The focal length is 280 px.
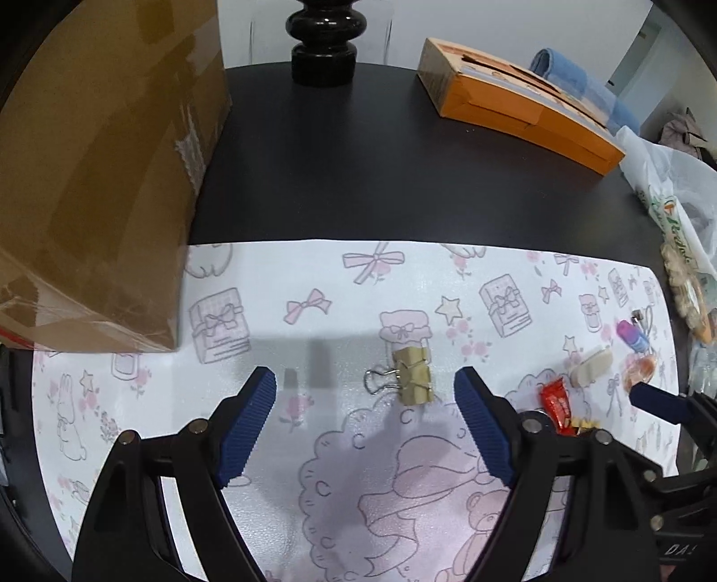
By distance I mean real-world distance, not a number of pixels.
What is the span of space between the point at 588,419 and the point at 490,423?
0.564ft

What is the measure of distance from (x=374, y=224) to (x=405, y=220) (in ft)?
0.08

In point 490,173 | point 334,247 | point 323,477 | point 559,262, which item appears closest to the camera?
point 323,477

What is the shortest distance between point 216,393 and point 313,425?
0.193 ft

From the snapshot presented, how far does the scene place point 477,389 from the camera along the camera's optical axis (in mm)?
94

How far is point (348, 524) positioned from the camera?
0.12 m

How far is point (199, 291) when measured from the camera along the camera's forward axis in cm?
15.4

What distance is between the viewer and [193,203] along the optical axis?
16.5cm

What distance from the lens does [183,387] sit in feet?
0.43

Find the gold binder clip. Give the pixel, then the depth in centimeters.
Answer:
(412, 374), 15.0 centimeters

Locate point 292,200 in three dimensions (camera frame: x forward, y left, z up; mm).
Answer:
(187, 52, 69)

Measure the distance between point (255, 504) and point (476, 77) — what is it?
1.311 ft

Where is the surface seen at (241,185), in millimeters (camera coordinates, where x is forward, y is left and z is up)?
(187, 96, 86)

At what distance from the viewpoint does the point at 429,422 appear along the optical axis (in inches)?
5.71

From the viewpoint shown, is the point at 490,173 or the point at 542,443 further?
the point at 490,173

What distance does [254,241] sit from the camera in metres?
0.17

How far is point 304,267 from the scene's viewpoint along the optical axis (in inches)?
6.65

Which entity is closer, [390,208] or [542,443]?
[542,443]
